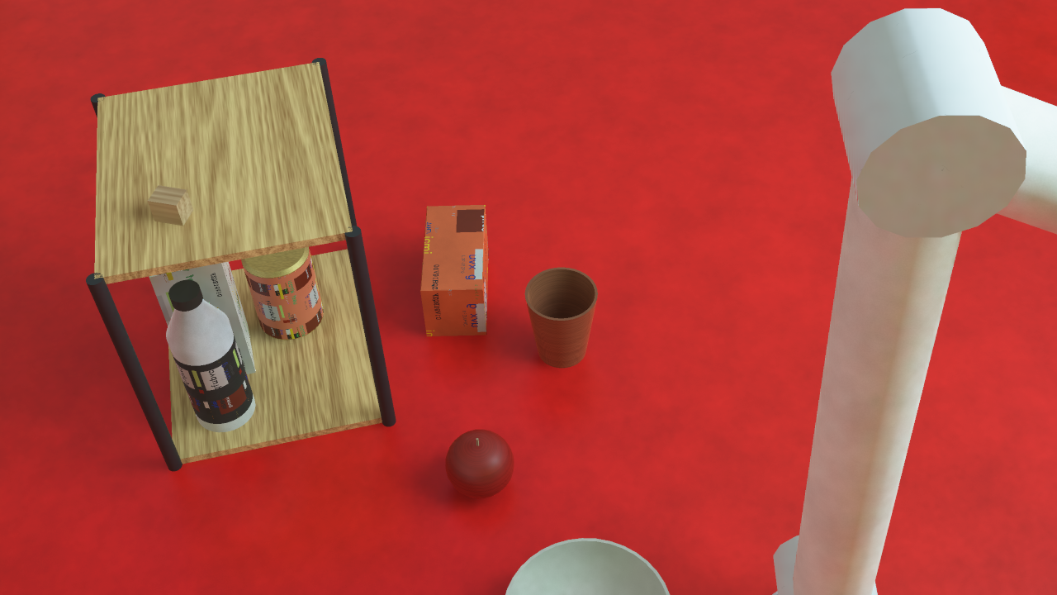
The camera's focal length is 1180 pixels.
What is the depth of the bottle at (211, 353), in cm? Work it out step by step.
Real size ≈ 6.1 cm
Edge pixels: (177, 365), (236, 345)
Apparent size = √((236 − 177)² + (365 − 345)²) = 62 px
Depth = focal length × real size ÷ apparent size = 1180 × 6.1 ÷ 62 = 116.1 cm
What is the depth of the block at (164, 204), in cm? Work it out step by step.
Real size ≈ 3.9 cm
Edge pixels: (148, 201), (192, 209)
Apparent size = √((192 − 148)² + (209 − 201)²) = 45 px
Depth = focal length × real size ÷ apparent size = 1180 × 3.9 ÷ 45 = 102.3 cm
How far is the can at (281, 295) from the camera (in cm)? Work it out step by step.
Real size ≈ 7.1 cm
Edge pixels: (253, 302), (317, 287)
Apparent size = √((317 − 253)² + (302 − 287)²) = 66 px
Depth = focal length × real size ÷ apparent size = 1180 × 7.1 ÷ 66 = 126.9 cm
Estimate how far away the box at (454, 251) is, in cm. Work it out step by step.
Real size ≈ 15.4 cm
Edge pixels: (453, 334), (456, 205)
Apparent size = √((456 − 453)² + (334 − 205)²) = 129 px
Depth = focal length × real size ÷ apparent size = 1180 × 15.4 ÷ 129 = 140.9 cm
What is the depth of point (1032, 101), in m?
0.620
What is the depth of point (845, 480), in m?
0.824
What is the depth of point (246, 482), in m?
1.224
